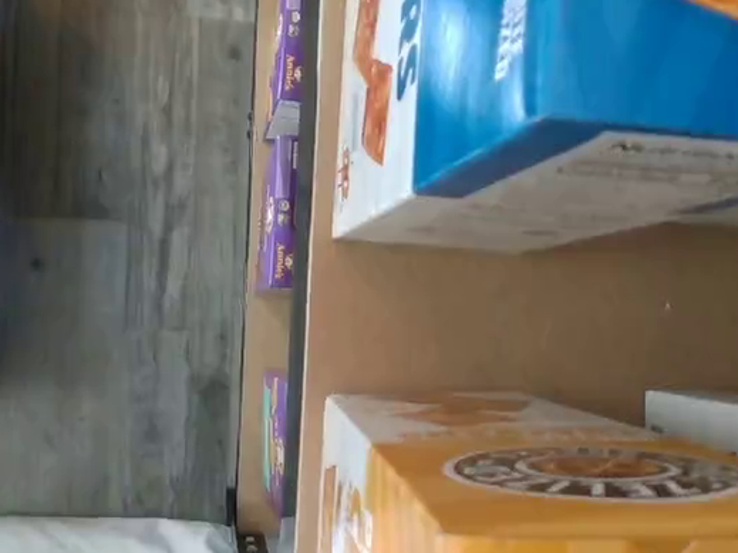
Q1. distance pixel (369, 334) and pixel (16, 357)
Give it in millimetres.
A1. 774

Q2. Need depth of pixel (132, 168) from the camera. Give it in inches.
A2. 40.1

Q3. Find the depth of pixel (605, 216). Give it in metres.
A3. 0.212

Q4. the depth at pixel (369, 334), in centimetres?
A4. 32.6

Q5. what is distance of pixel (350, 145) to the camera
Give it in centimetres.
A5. 28.5

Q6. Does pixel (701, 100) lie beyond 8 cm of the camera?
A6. yes

